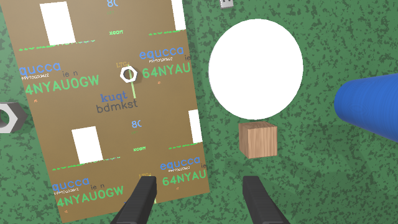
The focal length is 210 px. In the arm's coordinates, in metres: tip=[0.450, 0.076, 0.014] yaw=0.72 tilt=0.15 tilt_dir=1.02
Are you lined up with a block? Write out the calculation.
Block: pixel (258, 139)
Spot straight below the gripper: (186, 138)
Gap right in the picture ~ 0.067 m
Gap up in the picture ~ -0.001 m
Picture right, in the arm's axes = (cos(yaw), sin(yaw)) = (cos(0.72), sin(0.72)) = (0.752, 0.659)
Picture up, in the arm's axes = (-sin(yaw), cos(yaw)) = (-0.659, 0.752)
Move = gap right * picture right + gap up * picture up = 0.067 * (0.752, 0.659) + (-0.001) * (-0.659, 0.752) = (0.051, 0.043) m
Goal = tip + move = (0.450, 0.076) + (0.051, 0.043) = (0.501, 0.119) m
Length of the move = sqrt(0.051**2 + 0.043**2) = 0.067 m
Lined up (within 0.02 m)? 0.067 >= 0.02, so no
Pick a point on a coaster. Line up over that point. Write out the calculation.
Coaster: pixel (255, 69)
Spot straight below the gripper: (186, 138)
Gap right in the picture ~ 0.073 m
Gap up in the picture ~ 0.066 m
Picture right, in the arm's axes = (cos(yaw), sin(yaw)) = (cos(0.72), sin(0.72)) = (0.752, 0.659)
Picture up, in the arm's axes = (-sin(yaw), cos(yaw)) = (-0.659, 0.752)
Move = gap right * picture right + gap up * picture up = 0.073 * (0.752, 0.659) + 0.066 * (-0.659, 0.752) = (0.011, 0.098) m
Goal = tip + move = (0.450, 0.076) + (0.011, 0.098) = (0.461, 0.174) m
Length of the move = sqrt(0.011**2 + 0.098**2) = 0.099 m
Already lined up (within 0.02 m)? 0.099 >= 0.02, so no
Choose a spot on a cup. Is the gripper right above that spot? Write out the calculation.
Cup: pixel (370, 104)
Spot straight below the gripper: (186, 138)
Gap right in the picture ~ 0.163 m
Gap up in the picture ~ 0.034 m
Picture right, in the arm's axes = (cos(yaw), sin(yaw)) = (cos(0.72), sin(0.72)) = (0.752, 0.659)
Picture up, in the arm's axes = (-sin(yaw), cos(yaw)) = (-0.659, 0.752)
Move = gap right * picture right + gap up * picture up = 0.163 * (0.752, 0.659) + 0.034 * (-0.659, 0.752) = (0.100, 0.133) m
Goal = tip + move = (0.450, 0.076) + (0.100, 0.133) = (0.550, 0.209) m
Length of the move = sqrt(0.100**2 + 0.133**2) = 0.166 m
Lined up (within 0.02 m)? 0.166 >= 0.02, so no
